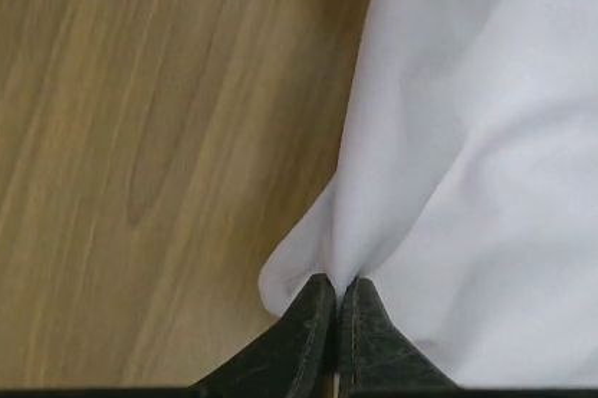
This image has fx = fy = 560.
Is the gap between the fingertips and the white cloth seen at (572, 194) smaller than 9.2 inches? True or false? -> True.
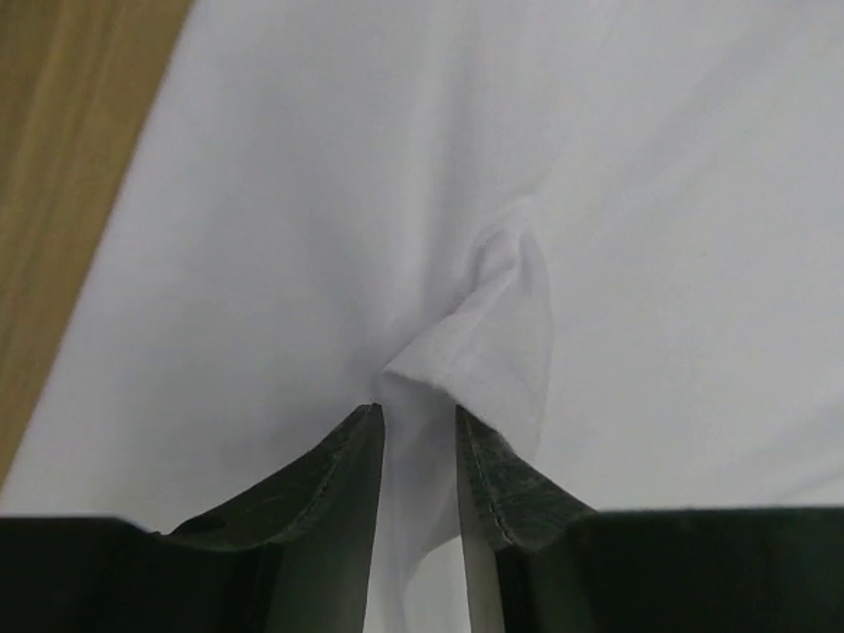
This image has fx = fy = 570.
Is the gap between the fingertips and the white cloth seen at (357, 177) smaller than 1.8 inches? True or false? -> False.
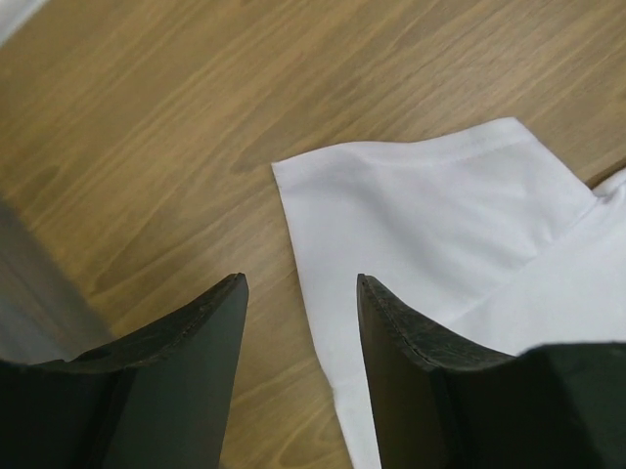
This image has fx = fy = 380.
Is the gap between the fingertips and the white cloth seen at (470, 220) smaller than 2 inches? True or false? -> False.
